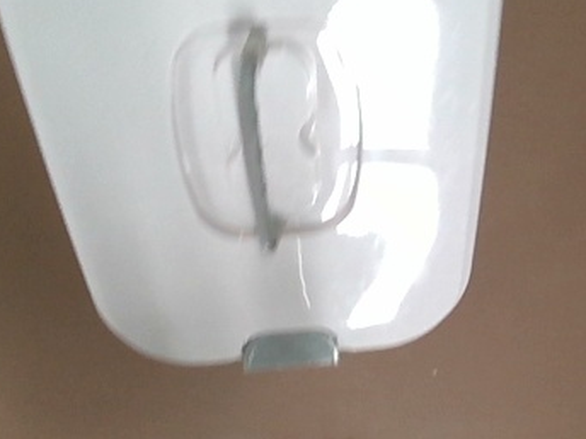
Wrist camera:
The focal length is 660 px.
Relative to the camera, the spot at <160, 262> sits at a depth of 39.2 centimeters.
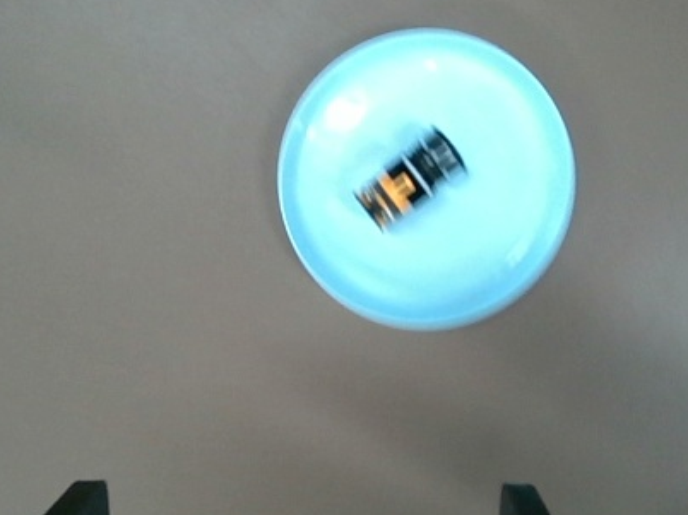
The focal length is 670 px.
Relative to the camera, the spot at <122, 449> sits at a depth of 47.5 centimeters.
